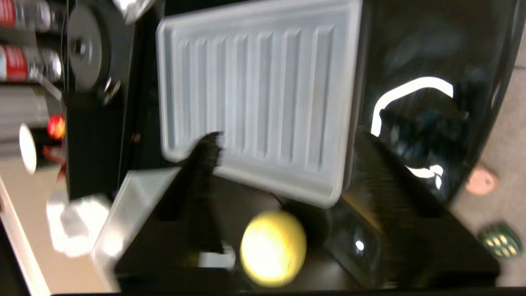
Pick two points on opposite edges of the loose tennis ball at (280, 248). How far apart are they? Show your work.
True span ~ 6.7 cm
Endpoints: (240, 248), (306, 248)
Span in pixels = 306 - 240 = 66 px
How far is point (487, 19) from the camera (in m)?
0.18
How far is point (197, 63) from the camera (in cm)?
34.0
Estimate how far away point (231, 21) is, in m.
0.30
